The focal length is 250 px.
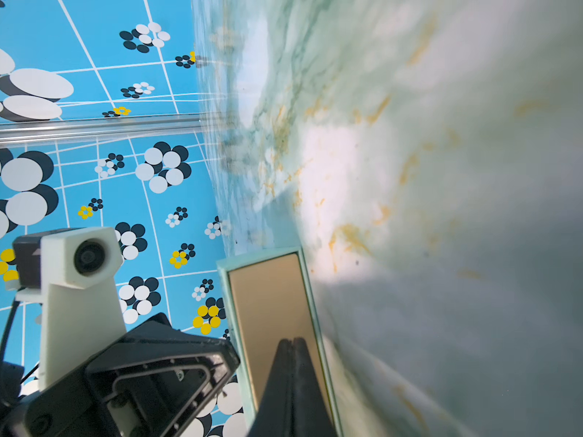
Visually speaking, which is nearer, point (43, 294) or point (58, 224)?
point (43, 294)

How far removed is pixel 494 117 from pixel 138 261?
2.468 feet

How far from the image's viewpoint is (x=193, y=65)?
1.681 ft

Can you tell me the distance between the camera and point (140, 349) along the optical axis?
0.480 feet

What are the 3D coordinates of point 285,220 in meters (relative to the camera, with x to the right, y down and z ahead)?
(-0.003, 0.001, 0.125)

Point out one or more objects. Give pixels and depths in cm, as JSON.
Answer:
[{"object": "tan panel", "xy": [272, 302], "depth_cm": 10.4}]

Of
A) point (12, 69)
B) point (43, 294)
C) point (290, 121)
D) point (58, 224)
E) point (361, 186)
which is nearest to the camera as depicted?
point (361, 186)

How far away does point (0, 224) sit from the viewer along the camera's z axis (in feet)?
1.82

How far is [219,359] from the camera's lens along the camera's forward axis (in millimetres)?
132

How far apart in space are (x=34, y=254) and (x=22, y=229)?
0.65 m

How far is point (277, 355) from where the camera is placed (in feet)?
0.27

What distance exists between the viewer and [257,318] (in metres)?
0.10

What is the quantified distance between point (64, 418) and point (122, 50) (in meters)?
0.54

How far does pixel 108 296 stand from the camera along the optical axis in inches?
6.60

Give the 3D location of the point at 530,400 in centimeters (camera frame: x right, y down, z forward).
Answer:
(3.5, 2.5, 3.8)

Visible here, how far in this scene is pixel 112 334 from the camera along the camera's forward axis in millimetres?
169

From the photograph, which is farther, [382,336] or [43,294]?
[43,294]

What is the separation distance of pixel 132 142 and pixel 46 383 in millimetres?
664
